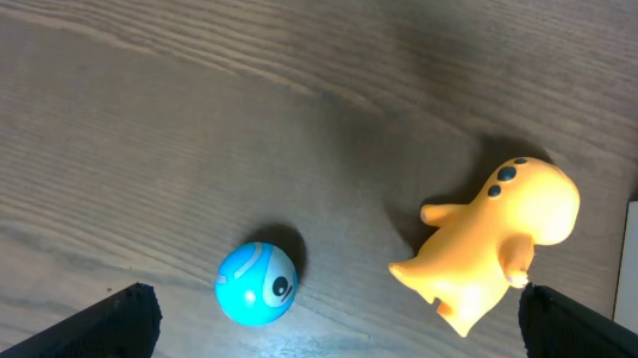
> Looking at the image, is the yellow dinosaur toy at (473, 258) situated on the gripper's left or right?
right
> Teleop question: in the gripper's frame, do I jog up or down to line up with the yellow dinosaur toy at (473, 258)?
down
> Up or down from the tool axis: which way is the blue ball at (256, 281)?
down
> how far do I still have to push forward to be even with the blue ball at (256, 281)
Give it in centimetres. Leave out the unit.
13.0
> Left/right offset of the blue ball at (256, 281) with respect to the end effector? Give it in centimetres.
5.2 to the left
